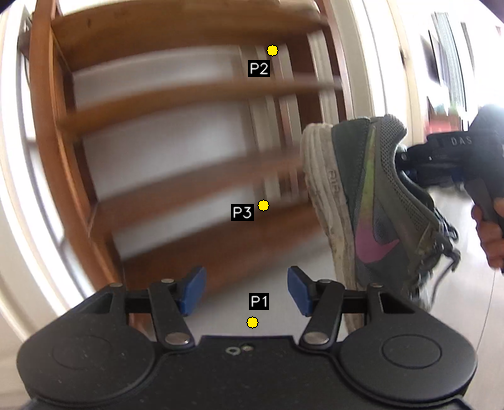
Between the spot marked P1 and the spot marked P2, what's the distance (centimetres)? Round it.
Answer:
82 centimetres.
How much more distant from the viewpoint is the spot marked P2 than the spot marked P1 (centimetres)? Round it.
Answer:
20 centimetres.
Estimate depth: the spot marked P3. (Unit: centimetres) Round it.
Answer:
82 centimetres.
